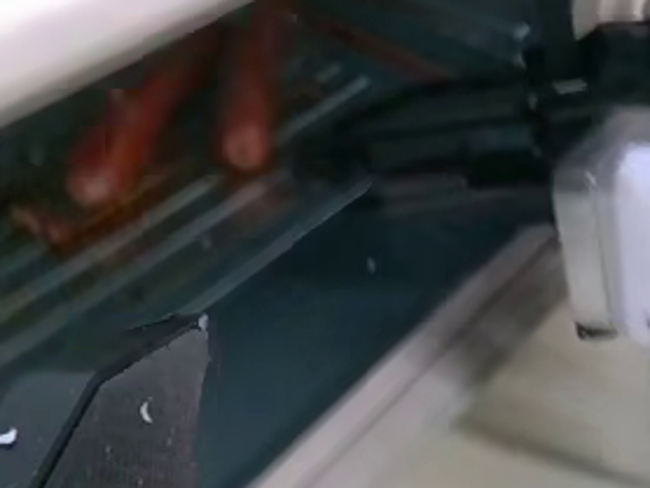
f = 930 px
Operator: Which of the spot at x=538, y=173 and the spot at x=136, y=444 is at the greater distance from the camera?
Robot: spot at x=538, y=173
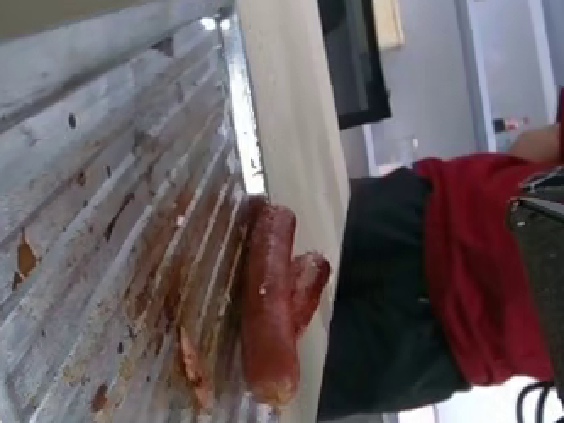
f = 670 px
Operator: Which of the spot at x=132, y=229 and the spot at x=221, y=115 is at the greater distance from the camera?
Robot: spot at x=221, y=115
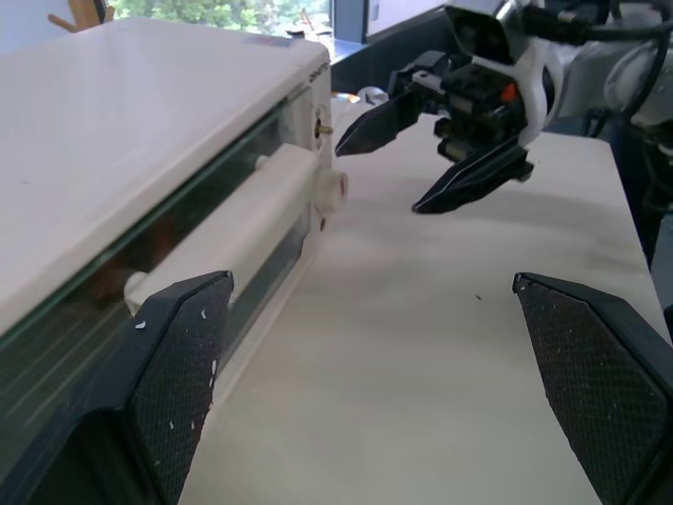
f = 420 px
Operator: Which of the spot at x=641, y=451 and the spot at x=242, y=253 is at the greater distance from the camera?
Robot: spot at x=242, y=253
